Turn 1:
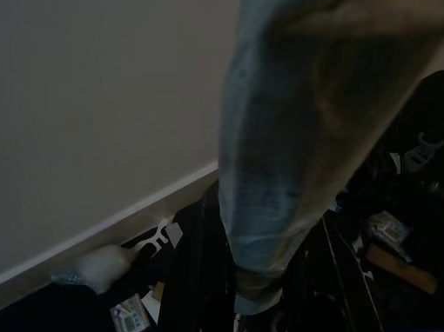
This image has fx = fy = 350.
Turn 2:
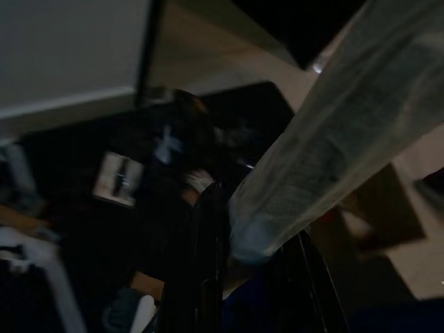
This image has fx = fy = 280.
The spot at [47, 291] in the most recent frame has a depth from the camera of thirty-seven centimetres.
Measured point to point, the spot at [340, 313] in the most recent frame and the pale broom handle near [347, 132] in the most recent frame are four centimetres apart.
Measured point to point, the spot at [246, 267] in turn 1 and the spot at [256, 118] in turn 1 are four centimetres apart.
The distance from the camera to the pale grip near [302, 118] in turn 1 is five centimetres.
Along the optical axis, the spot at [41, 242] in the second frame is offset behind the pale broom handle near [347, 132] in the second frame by thirty-three centimetres.
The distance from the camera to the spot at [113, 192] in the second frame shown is forty-three centimetres.
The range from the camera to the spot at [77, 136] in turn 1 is thirty-nine centimetres.
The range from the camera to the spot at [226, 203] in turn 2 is eight centimetres.
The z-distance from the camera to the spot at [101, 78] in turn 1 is thirty-five centimetres.
